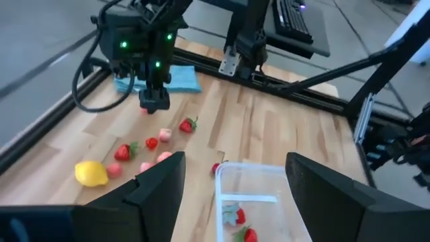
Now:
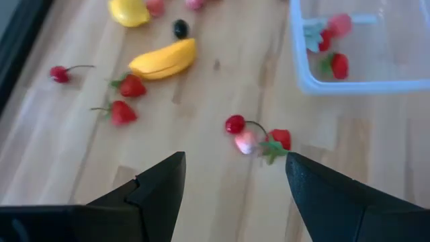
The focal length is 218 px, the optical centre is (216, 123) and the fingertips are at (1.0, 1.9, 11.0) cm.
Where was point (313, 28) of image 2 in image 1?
[232, 206]
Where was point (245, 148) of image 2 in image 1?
out of view
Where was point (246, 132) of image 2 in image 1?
out of view
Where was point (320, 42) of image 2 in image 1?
[237, 218]
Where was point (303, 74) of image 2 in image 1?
out of view
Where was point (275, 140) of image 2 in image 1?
out of view
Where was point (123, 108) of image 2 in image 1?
out of view
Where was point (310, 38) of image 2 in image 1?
[229, 214]
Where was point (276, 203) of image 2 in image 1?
out of view
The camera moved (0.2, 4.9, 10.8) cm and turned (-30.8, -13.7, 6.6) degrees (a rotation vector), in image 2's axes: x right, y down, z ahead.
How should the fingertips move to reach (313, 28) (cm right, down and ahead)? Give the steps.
In image 1: (232, 206)
Lens distortion: small
Corrected for the turn = (232, 206) rotated by (30.8, 13.7, -6.6) degrees = (288, 80)
Shift in y = 80 - 28 = 52 px
Pixels from centre = 80 - 123 = -43 px
Depth = (focal length * move down - pixels from centre * move ahead) / shift = (218 * 4.9 - (-43) * 10.8) / 52 = (1068.2 - (-464.4)) / 52 = 1532.6 / 52 = 29.5 cm
Right of the camera = (x - centre x) * depth / focal length = (313 - 216) * 29.5 / 218 = 13.1 cm
Down from the camera = (y - centre y) * depth / focal length = (28 - 123) * 29.5 / 218 = -12.9 cm
Offset = (right, down, depth) - fingertips = (13.1, -12.9, 29.5) - (1.0, 1.9, 11.0) = (12.1, -14.8, 18.5) cm
Is that point where the fingertips would close? no
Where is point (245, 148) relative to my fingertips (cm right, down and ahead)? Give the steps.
In image 1: out of view, so can't triangulate
Depth by eye ≈ 25.9 cm
Right of the camera = (x - centre x) * depth / focal length = (245 - 216) * 25.9 / 218 = 3.4 cm
Down from the camera = (y - centre y) * depth / focal length = (148 - 123) * 25.9 / 218 = 3.0 cm
Offset = (right, down, depth) - fingertips = (3.4, 3.0, 25.9) - (1.0, 1.9, 11.0) = (2.4, 1.1, 14.9) cm
Is that point where the fingertips would close? no
